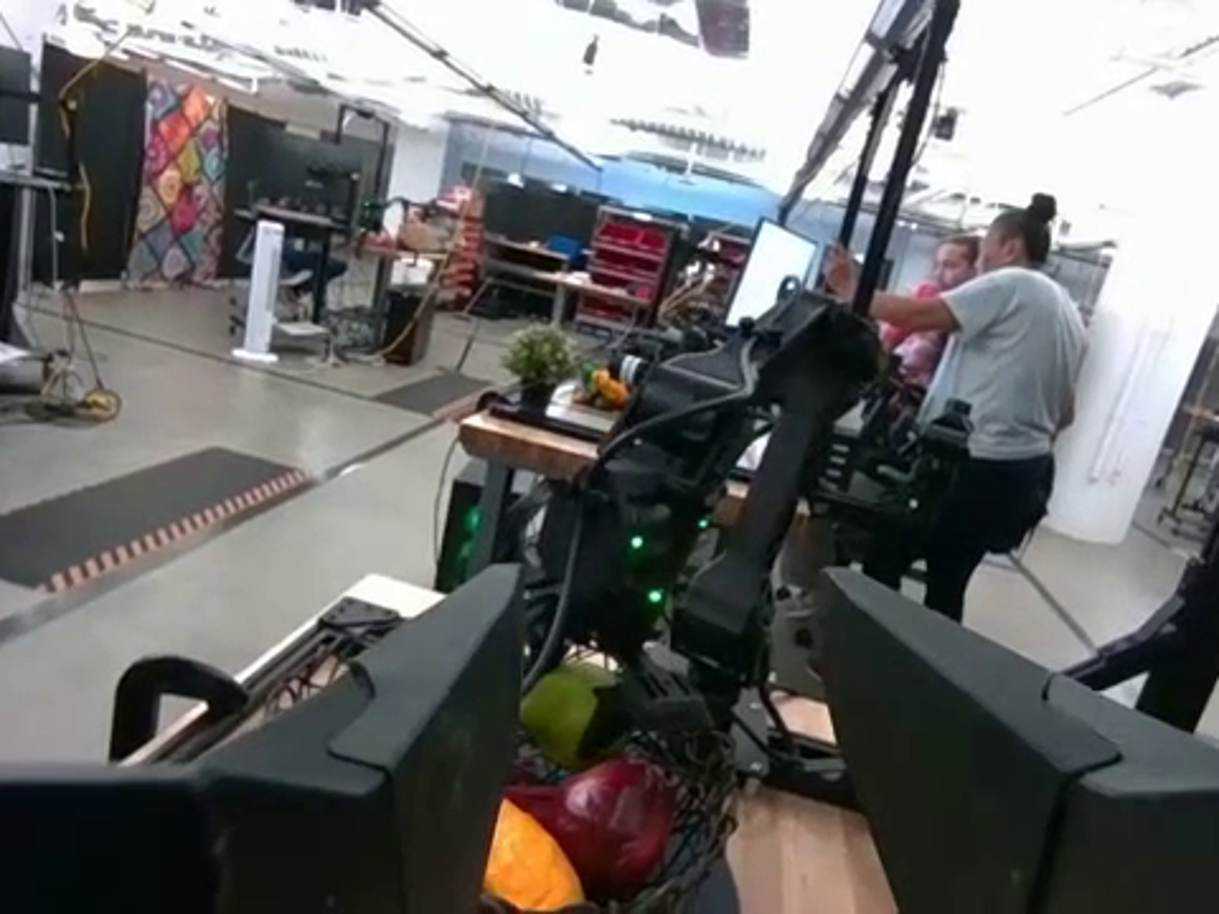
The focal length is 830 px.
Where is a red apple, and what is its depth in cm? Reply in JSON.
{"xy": [608, 811], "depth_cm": 52.6}
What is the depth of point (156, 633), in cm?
224.9
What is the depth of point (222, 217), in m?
5.811
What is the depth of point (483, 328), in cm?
629.0
